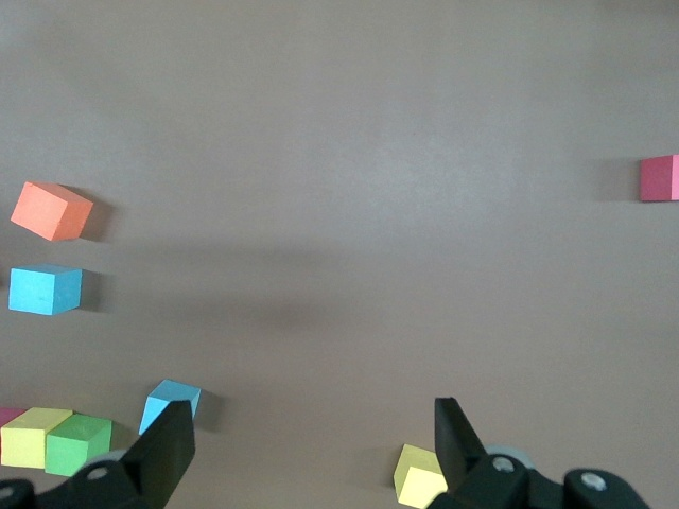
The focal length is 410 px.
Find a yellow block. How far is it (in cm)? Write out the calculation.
Position in the image: (24, 435)
Edges: (33, 466), (37, 408)
Span in the image = √((37 - 33)² + (466 - 408)²) = 58 px
Actual span ≈ 8.1 cm
Depth = focal length × actual span / span in the image = 410 × 8.1 / 58 = 57.3 cm
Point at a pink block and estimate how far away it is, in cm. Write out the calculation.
Position in the image: (659, 186)
Edges: (659, 157), (659, 200)
Span in the image = 200 - 157 = 43 px
Actual span ≈ 5.9 cm
Depth = focal length × actual span / span in the image = 410 × 5.9 / 43 = 56.3 cm
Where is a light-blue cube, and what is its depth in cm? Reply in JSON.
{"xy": [46, 288], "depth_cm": 56.0}
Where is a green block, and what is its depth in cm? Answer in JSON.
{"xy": [81, 437], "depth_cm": 59.2}
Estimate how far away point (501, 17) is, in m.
0.57
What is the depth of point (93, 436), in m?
0.60
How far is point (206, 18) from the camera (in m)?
0.57
